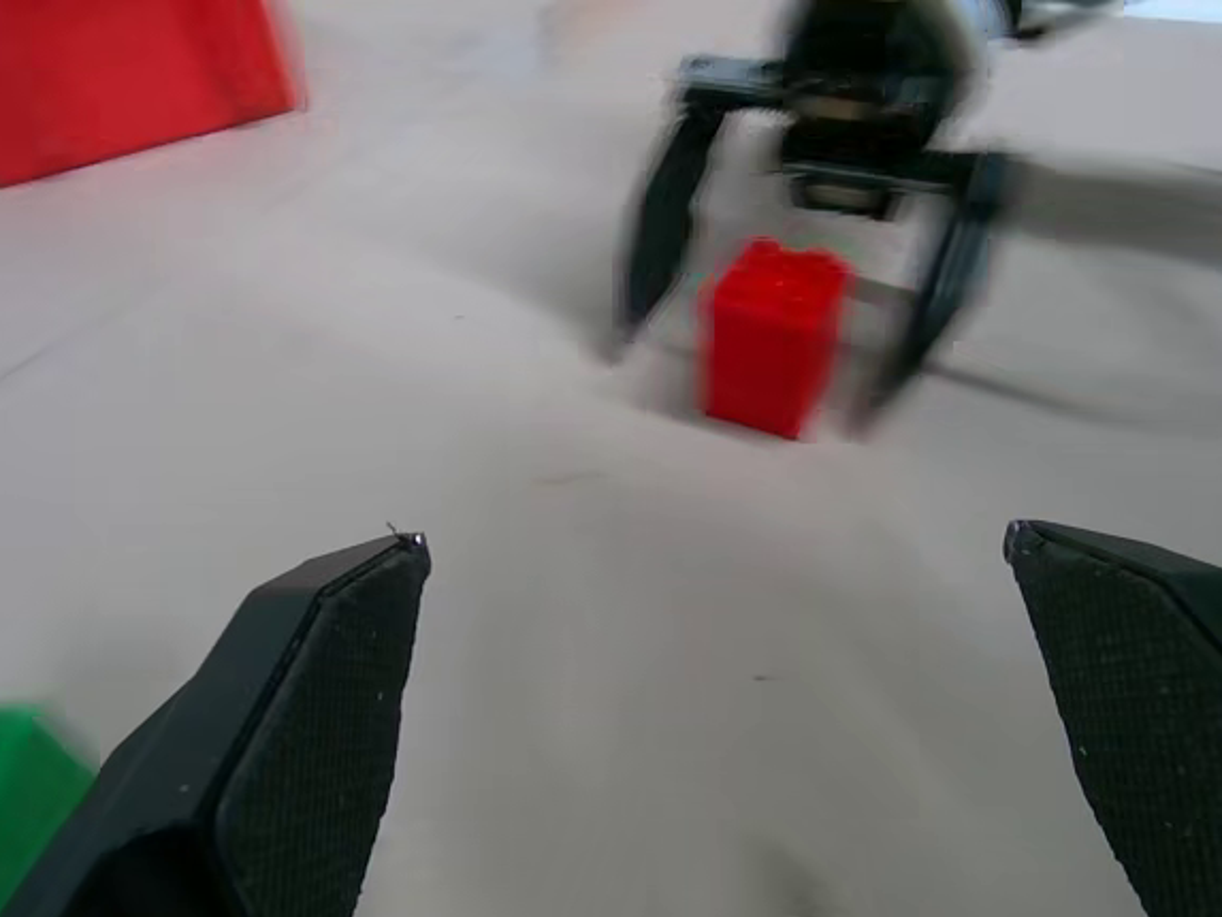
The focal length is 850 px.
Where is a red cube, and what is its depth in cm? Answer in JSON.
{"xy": [770, 314], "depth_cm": 21.1}
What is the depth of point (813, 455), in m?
0.238
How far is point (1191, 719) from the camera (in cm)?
7.0
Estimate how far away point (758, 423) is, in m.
0.239
